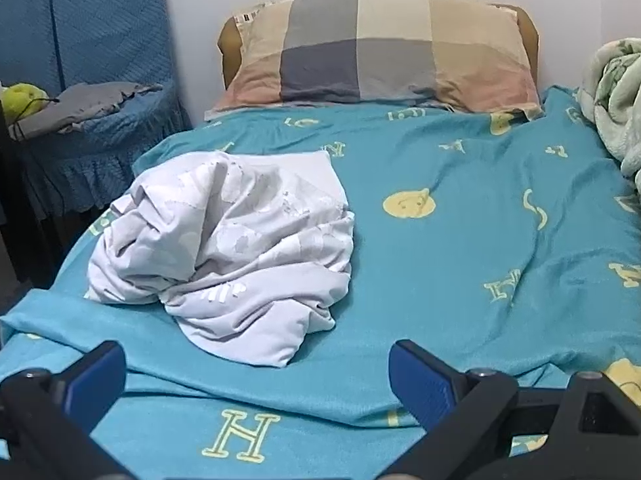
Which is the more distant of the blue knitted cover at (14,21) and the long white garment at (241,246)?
The blue knitted cover
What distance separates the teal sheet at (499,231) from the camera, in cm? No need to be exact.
52 cm
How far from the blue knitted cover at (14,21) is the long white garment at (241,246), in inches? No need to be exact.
53 in
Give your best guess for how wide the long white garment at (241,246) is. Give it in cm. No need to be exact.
18 cm
